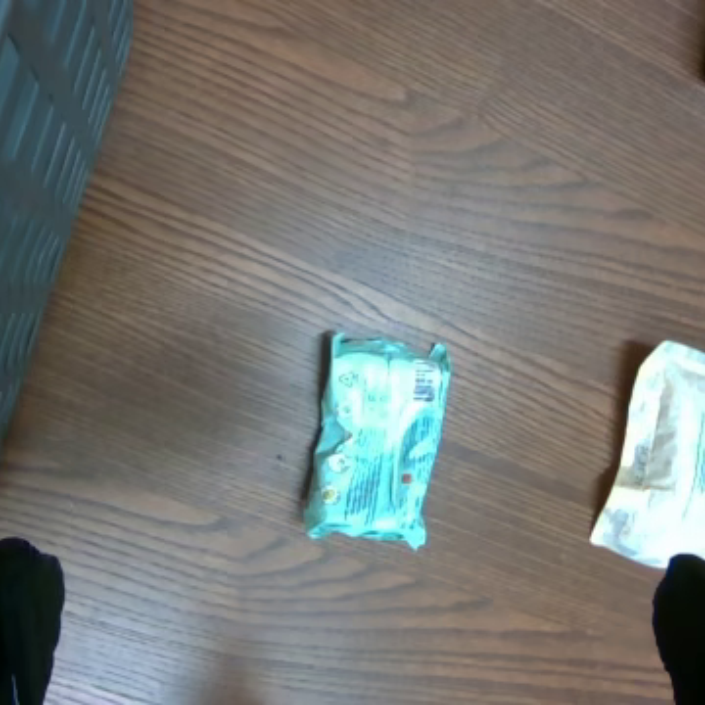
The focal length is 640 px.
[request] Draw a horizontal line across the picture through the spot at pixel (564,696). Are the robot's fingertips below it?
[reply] No.
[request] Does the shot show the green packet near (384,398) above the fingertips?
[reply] Yes.
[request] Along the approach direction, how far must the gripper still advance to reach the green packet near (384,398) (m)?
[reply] The green packet near (384,398): 0.256 metres.
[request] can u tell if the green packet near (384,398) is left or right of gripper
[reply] Right, I think.
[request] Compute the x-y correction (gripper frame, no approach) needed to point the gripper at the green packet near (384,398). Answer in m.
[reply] It's 0.018 metres right and 0.117 metres down in the gripper's frame.
